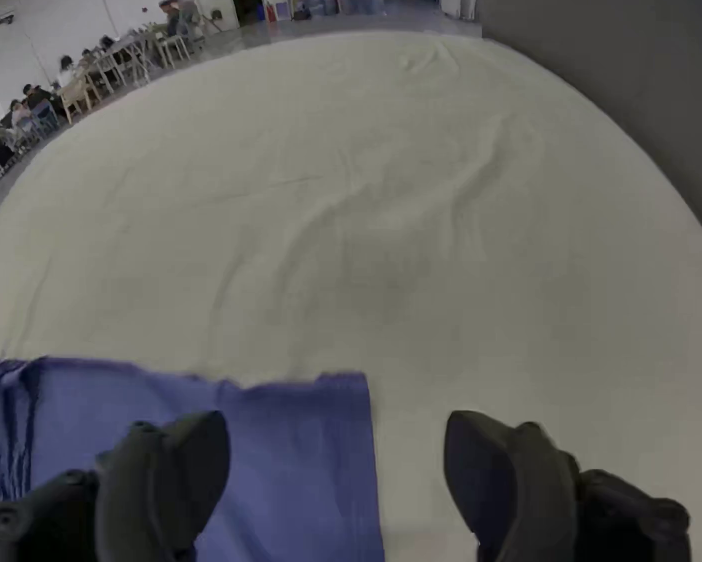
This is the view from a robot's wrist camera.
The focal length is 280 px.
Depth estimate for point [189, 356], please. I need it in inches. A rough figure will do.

Looks like 7 inches.

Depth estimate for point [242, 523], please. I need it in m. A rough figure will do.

It's 0.12 meters away.

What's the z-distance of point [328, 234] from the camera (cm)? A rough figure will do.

Approximately 24 centimeters.

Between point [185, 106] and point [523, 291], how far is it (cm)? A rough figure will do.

I get 67 centimeters.

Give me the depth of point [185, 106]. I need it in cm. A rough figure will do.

I'd say 46 centimeters.

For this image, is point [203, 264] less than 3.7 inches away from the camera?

No

